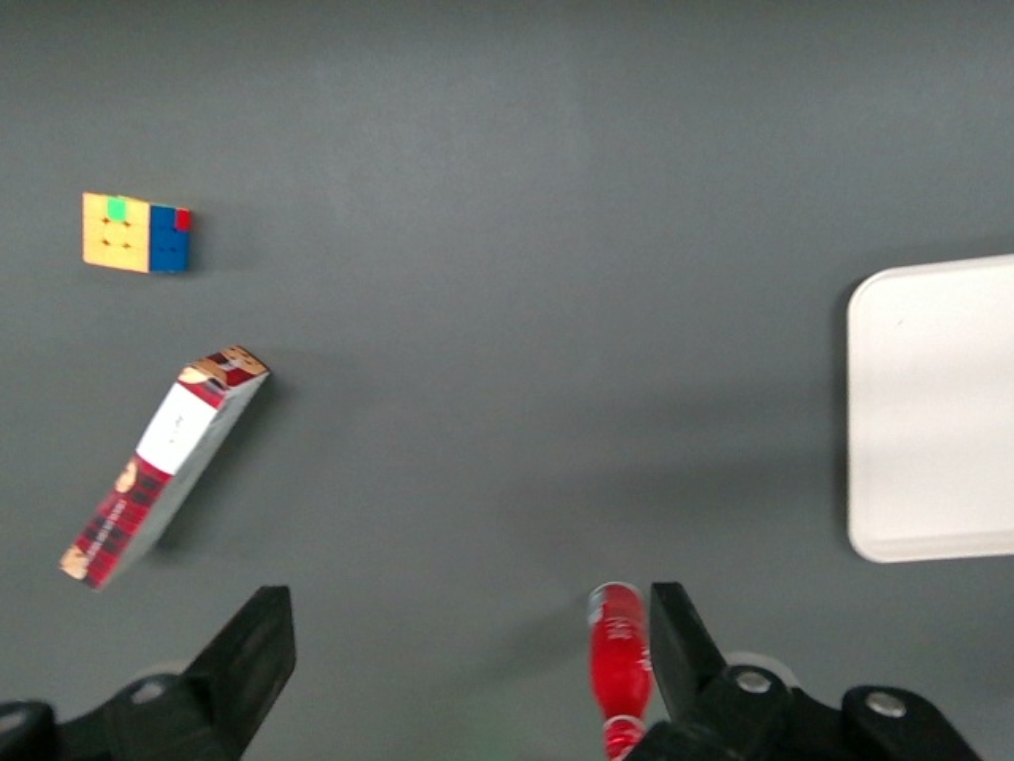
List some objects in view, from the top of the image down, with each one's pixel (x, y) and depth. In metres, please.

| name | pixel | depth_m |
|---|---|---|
| rubik's cube | [118, 232] | 0.501 |
| white plastic tray | [930, 347] | 0.531 |
| red and white box | [206, 398] | 0.498 |
| red bottle | [621, 674] | 0.485 |

